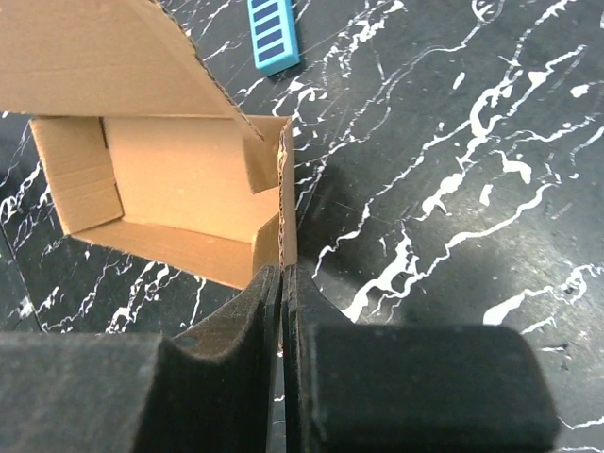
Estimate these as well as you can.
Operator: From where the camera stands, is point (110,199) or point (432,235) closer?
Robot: point (432,235)
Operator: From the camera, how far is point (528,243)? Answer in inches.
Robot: 7.6
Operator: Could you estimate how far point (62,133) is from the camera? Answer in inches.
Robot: 10.4
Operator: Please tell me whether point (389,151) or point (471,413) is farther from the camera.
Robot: point (389,151)
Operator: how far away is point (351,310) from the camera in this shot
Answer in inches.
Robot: 9.1
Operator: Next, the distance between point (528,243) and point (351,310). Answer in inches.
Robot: 4.1
